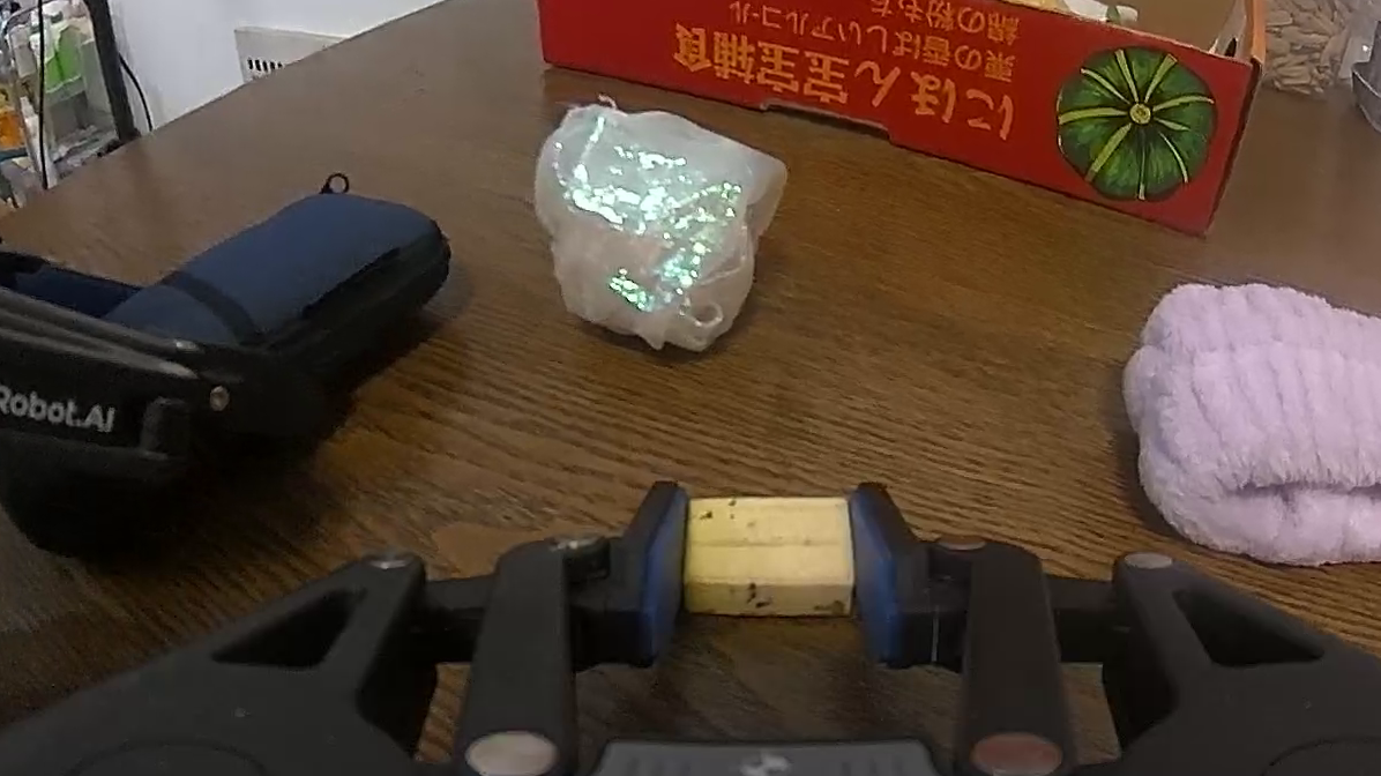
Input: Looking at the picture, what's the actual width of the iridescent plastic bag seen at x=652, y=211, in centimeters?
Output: 5.5
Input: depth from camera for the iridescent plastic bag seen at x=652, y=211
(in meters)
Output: 0.193
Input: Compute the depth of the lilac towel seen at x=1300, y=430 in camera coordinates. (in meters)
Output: 0.150
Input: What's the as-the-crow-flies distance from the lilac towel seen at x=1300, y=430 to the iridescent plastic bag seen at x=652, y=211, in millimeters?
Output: 149
